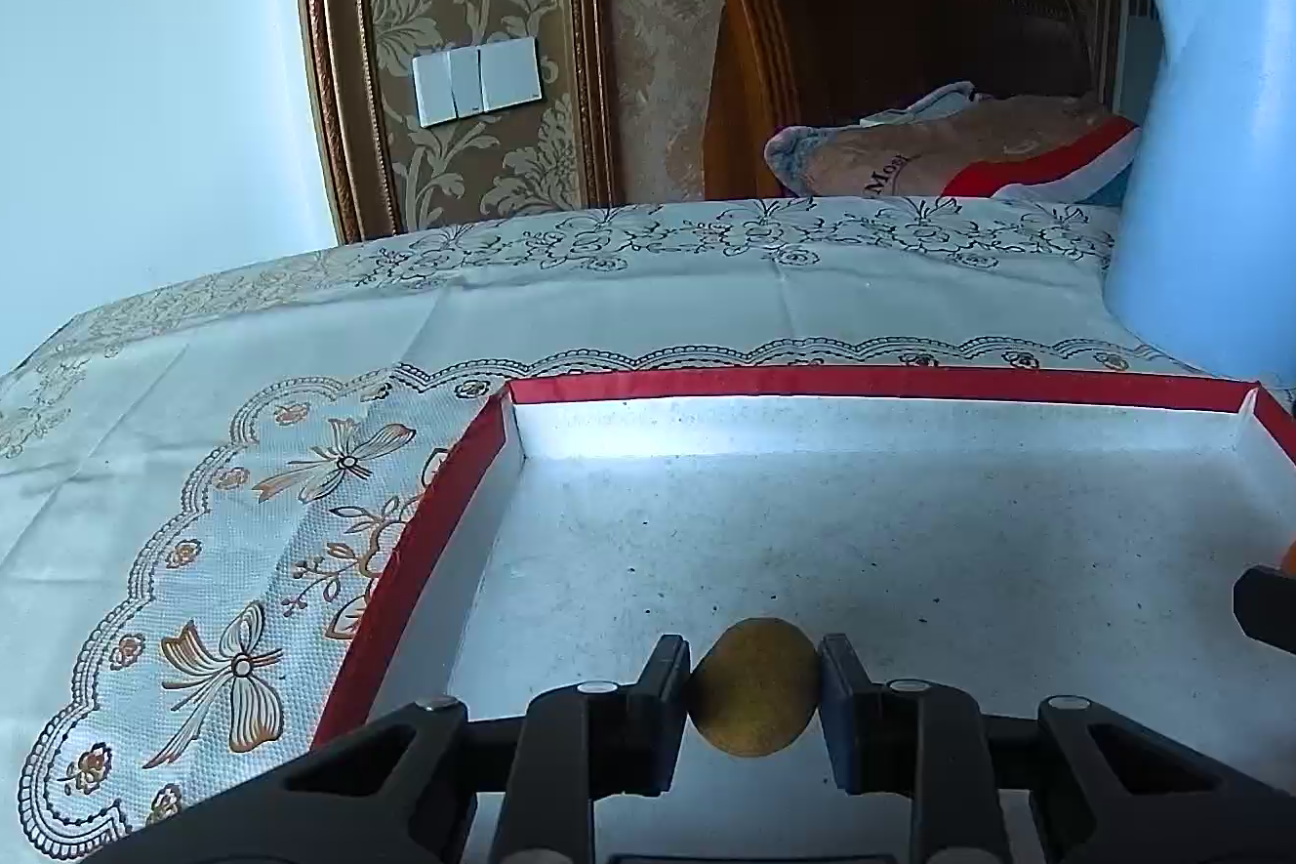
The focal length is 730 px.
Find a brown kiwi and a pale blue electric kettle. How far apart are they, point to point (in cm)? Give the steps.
Brown kiwi: pixel (755, 688), depth ~ 13.3 cm
Pale blue electric kettle: pixel (1248, 171), depth ~ 29.2 cm
Offset across the image ~ 32.7 cm
Depth offset = 29.2 - 13.3 = 15.9 cm
Total distance = sqrt(offset across the image**2 + depth offset**2) = sqrt(32.7**2 + 15.9**2) = 36.4 cm
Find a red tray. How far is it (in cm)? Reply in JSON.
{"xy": [887, 383], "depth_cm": 26.6}
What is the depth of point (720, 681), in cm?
13.5
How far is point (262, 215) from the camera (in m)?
0.678
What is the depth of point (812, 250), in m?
0.461
